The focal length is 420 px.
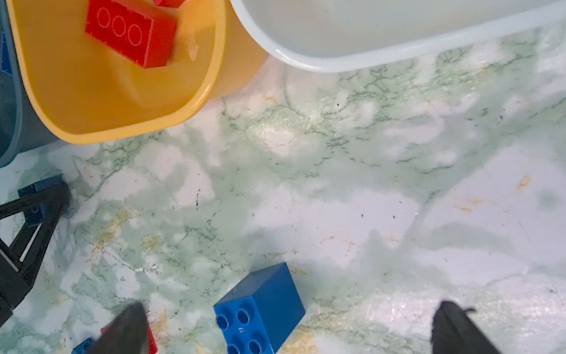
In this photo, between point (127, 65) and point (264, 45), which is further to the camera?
point (127, 65)

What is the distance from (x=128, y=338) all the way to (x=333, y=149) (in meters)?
0.169

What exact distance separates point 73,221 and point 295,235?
222 mm

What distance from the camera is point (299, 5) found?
20.6cm

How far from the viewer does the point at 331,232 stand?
253mm

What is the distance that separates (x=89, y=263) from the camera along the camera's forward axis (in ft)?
1.246

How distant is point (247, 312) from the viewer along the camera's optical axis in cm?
24.2

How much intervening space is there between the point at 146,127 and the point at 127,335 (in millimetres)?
142

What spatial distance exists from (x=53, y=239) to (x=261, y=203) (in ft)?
0.780

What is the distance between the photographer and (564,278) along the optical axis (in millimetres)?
200

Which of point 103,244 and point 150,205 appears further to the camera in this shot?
point 103,244

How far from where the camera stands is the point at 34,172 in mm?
392

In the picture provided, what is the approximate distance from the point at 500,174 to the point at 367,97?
7.2 centimetres

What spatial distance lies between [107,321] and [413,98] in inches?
12.44

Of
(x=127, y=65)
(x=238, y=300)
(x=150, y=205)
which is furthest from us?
(x=150, y=205)

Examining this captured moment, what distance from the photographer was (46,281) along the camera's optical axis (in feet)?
1.375

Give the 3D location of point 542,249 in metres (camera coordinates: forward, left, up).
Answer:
(0.200, -0.120, -0.030)

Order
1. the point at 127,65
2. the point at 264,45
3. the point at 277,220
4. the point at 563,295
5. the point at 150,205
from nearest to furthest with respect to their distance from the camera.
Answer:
the point at 264,45 → the point at 563,295 → the point at 277,220 → the point at 127,65 → the point at 150,205

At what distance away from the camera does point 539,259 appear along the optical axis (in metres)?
0.202

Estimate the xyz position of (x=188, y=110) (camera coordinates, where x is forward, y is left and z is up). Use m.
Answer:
(0.195, 0.044, 0.031)

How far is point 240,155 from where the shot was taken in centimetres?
27.2

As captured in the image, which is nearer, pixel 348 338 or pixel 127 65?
pixel 348 338

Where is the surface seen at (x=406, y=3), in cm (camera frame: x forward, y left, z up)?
(19.4, -6.2, 8.1)
